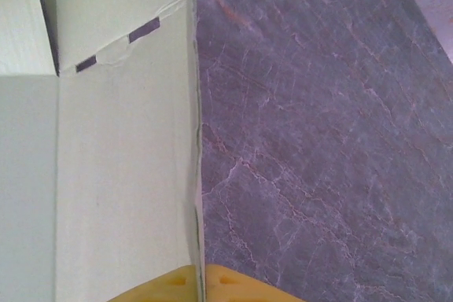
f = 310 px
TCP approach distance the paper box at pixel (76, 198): 7.4 centimetres
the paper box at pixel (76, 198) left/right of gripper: Left
